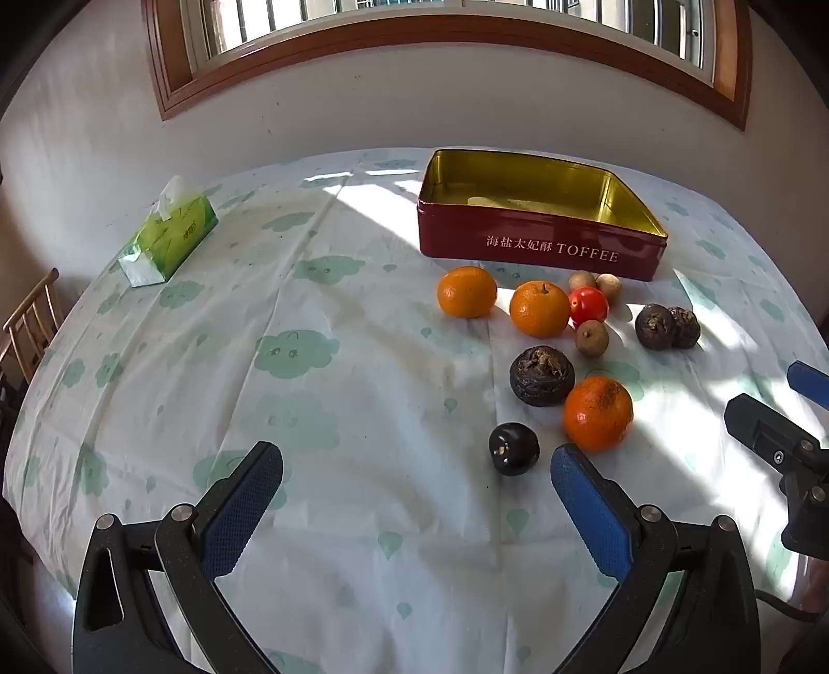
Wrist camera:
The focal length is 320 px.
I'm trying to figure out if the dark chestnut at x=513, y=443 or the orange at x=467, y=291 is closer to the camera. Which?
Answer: The dark chestnut
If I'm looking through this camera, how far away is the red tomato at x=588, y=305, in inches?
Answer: 7.7 in
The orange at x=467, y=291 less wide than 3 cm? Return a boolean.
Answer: False
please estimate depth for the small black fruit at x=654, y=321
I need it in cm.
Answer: 18.2 cm
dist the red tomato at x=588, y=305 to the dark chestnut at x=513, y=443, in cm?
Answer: 11.7 cm
